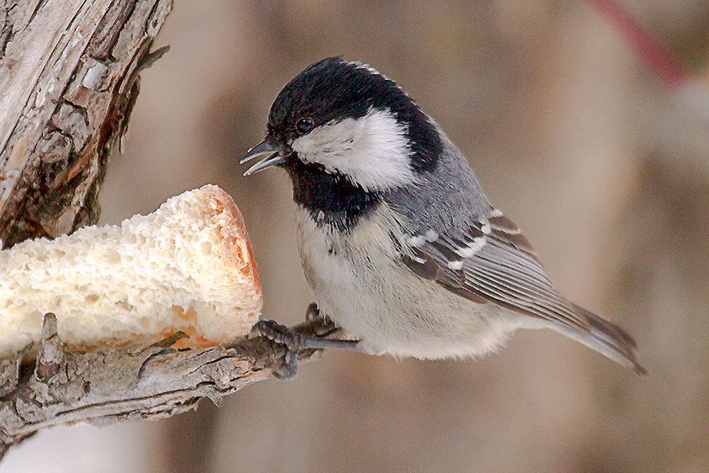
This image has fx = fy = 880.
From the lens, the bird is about 18 centimeters away.
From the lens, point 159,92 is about 23 centimeters away.
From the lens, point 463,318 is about 19 centimeters away.
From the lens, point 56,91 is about 15 centimeters away.
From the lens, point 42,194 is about 15 centimeters away.
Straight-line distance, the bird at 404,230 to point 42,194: 7 centimeters.
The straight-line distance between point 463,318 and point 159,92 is 10 centimeters.
